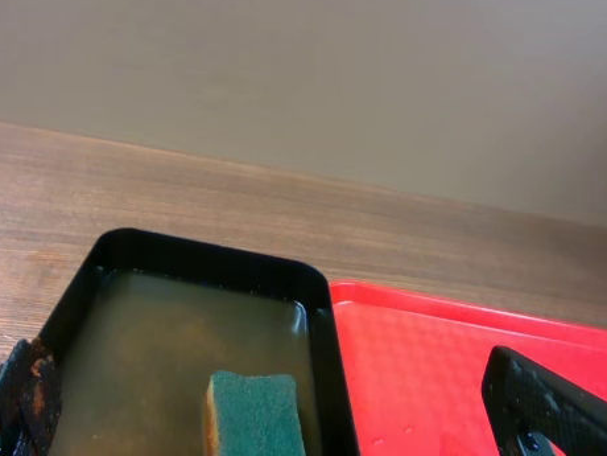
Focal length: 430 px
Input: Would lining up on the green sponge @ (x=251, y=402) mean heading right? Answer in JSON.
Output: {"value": false}
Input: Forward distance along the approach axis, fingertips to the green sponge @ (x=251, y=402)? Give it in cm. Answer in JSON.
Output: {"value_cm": 11}
